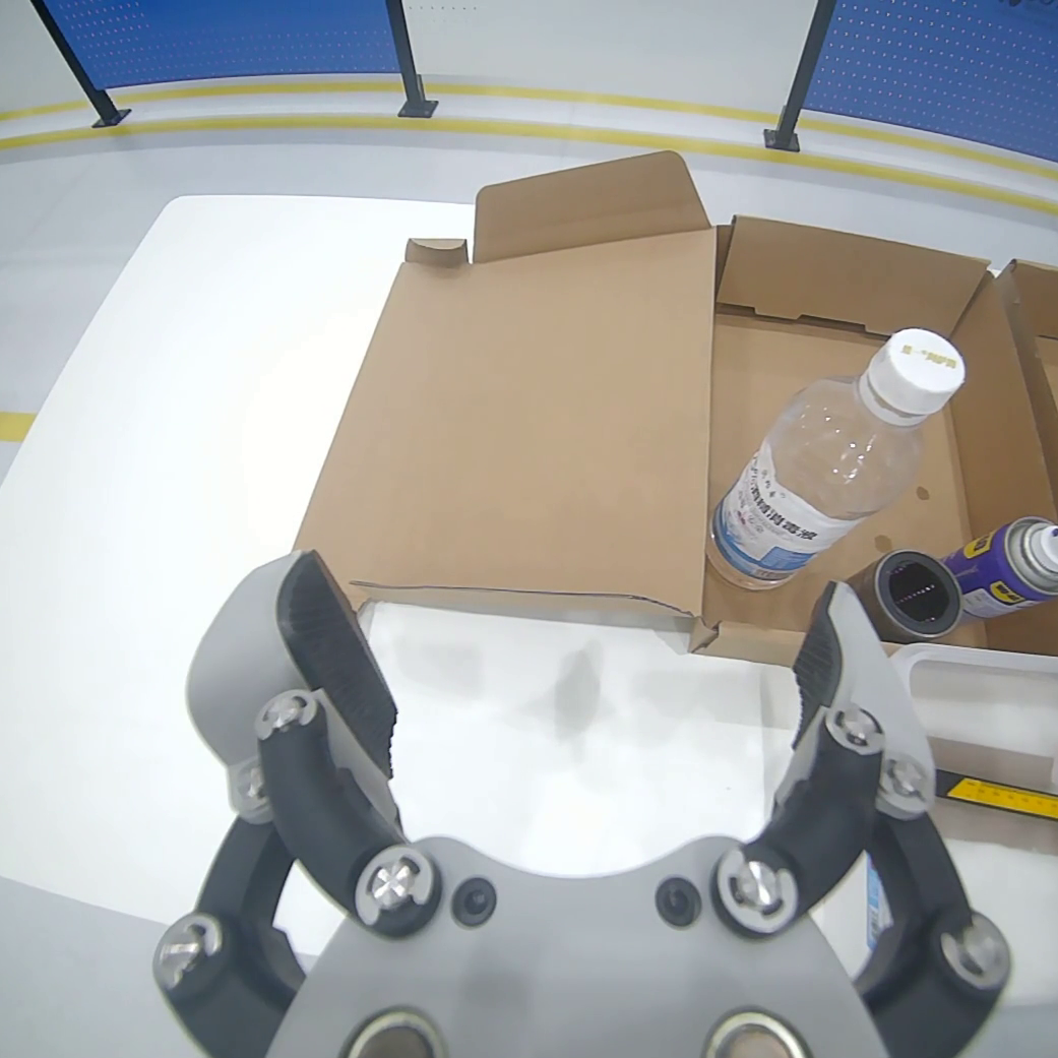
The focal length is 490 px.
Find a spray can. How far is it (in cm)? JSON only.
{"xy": [1030, 560], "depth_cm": 23.3}
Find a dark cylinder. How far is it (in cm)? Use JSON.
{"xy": [908, 594], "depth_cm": 27.5}
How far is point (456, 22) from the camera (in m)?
1.655
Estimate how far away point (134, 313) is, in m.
0.410
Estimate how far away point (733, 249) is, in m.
0.369
